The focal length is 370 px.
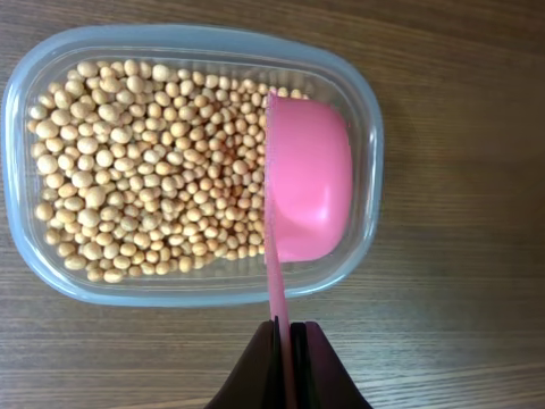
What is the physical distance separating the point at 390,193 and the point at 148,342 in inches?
7.53

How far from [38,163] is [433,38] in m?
0.245

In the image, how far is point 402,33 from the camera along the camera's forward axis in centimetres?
24.1

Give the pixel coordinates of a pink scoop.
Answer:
[305,182]

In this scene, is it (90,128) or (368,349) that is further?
(368,349)

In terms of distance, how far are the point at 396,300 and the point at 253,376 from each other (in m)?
0.232

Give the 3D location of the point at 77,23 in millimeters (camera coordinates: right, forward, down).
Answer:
(-108, 207, -100)

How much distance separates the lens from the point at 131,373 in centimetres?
24.4

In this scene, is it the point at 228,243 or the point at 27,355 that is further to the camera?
the point at 27,355

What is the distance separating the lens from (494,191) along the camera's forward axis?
0.272 m

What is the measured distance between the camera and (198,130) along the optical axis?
17.9 cm

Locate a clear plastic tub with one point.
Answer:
(23, 215)

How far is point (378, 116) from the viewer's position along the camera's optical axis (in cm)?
16.8

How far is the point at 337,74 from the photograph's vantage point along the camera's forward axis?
165 mm

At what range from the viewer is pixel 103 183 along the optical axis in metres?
0.159

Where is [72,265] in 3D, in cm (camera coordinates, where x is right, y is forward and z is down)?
(-8.5, 15.9, 2.6)

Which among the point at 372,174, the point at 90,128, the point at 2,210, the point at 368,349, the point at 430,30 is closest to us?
the point at 90,128

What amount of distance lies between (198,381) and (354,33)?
254 millimetres

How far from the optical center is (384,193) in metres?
0.256
